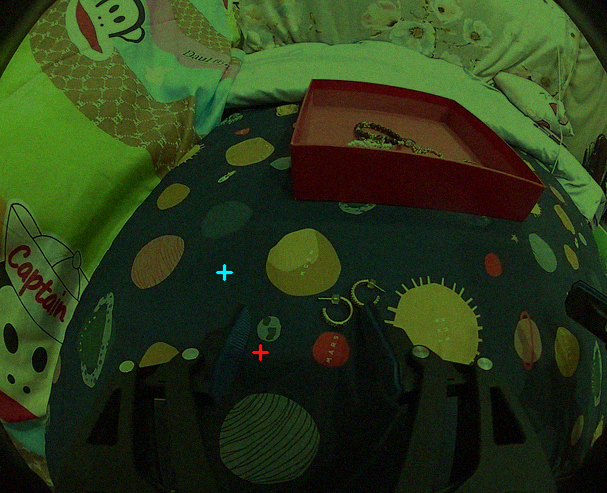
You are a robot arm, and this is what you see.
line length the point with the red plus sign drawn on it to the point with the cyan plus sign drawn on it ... 56mm
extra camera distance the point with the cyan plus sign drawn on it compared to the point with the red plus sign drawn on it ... 31mm
